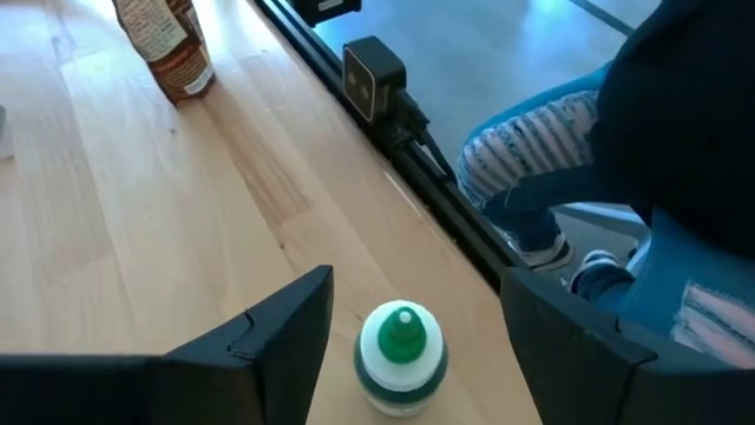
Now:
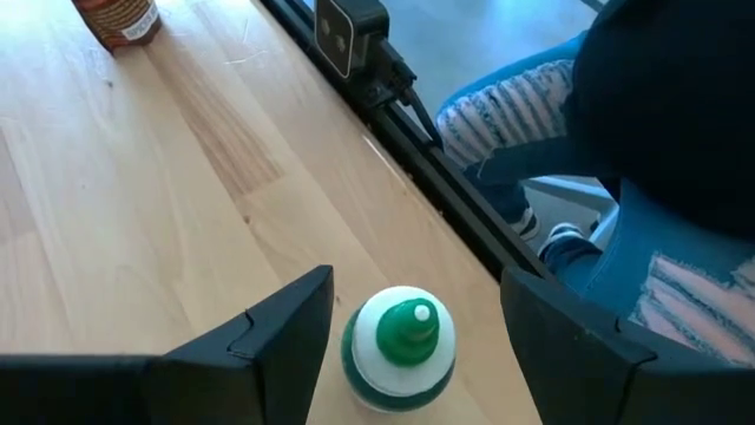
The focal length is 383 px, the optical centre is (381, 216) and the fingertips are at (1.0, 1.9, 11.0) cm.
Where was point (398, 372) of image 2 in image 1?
[396, 369]
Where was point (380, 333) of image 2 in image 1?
[379, 337]
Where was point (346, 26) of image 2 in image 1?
[368, 78]
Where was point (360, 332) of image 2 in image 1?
[365, 337]
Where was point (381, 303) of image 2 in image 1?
[381, 313]
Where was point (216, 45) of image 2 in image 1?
[259, 95]
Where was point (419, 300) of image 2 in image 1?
[405, 307]
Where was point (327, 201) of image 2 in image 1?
[351, 230]
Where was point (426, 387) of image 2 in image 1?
[422, 382]
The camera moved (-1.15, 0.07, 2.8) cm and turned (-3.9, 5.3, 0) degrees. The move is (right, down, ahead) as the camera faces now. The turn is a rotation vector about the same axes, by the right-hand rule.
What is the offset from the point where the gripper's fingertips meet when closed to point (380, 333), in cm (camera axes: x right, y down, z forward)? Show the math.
Match in image 1: (379, 337)
Lens distortion: small
Without the rotation = (379, 337) rotated by (3.9, -5.3, 0) degrees = (344, 309)
Disparity in x = 344 - 380 = -36 px
Pixels from centre = 344 - 381 = -37 px
Depth = (focal length * move right - pixels from centre * move ahead) / disparity = (383 * (-1.15) - (-37) * 2.8) / (-36) = (-440.45 - (-103.6)) / (-36) = -336.85 / (-36) = 9.4 cm
Right of the camera = (x - centre x) * depth / focal length = (380 - 381) * 9.4 / 383 = 0.0 cm
Down from the camera = (y - centre y) * depth / focal length = (333 - 216) * 9.4 / 383 = 2.9 cm
From the fingertips = (right, down, depth) - fingertips = (0.0, 2.9, 9.4) - (1.0, 1.9, 11.0) = (-1.0, 1.0, -1.6) cm
Between the fingers? yes
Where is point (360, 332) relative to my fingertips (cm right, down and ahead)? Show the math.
Match in image 1: (365, 337)
Lens distortion: small
Without the rotation = (365, 337) rotated by (3.9, -5.3, 0) degrees = (330, 310)
Disparity in x = 330 - 360 = -30 px
Pixels from centre = 330 - 381 = -51 px
Depth = (focal length * move right - pixels from centre * move ahead) / disparity = (383 * (-1.15) - (-51) * 2.8) / (-30) = (-440.45 - (-142.8)) / (-30) = -297.65 / (-30) = 9.9 cm
Right of the camera = (x - centre x) * depth / focal length = (360 - 381) * 9.9 / 383 = -0.5 cm
Down from the camera = (y - centre y) * depth / focal length = (332 - 216) * 9.9 / 383 = 3.0 cm
From the fingertips = (right, down, depth) - fingertips = (-0.5, 3.0, 9.9) - (1.0, 1.9, 11.0) = (-1.5, 1.1, -1.1) cm
Between the fingers? yes
